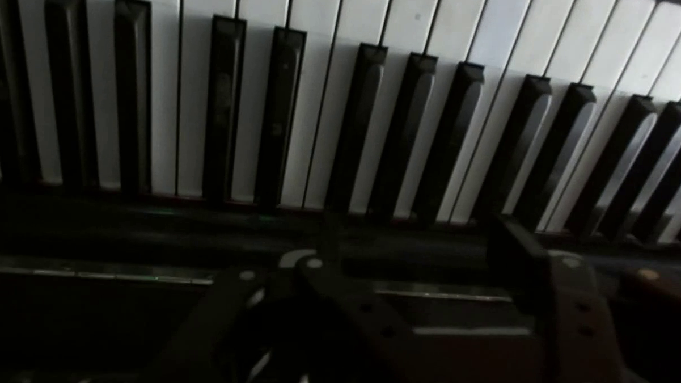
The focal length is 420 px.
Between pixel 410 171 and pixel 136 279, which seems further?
pixel 410 171

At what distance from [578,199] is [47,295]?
29.8 centimetres

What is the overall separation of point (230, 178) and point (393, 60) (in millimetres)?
105

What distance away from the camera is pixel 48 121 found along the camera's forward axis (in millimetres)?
198

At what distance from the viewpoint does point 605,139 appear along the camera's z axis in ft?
0.819

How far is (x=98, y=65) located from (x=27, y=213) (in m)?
0.081

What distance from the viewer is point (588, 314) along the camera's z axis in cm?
9.2

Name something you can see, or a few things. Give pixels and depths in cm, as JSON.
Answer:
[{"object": "thin metal strip", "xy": [96, 275], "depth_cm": 19.0}, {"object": "black keys", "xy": [226, 102], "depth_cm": 19.8}]

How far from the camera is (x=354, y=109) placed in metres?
0.212

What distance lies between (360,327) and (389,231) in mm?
157

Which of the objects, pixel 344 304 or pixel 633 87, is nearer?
pixel 344 304

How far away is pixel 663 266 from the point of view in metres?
0.287

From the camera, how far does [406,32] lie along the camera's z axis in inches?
8.03

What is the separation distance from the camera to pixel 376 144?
0.228 metres

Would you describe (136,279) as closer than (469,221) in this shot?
Yes

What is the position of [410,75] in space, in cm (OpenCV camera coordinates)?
(3.5, -5.8, 20.9)

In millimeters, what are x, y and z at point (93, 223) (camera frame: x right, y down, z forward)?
(-123, 16, 206)

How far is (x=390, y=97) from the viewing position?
217mm
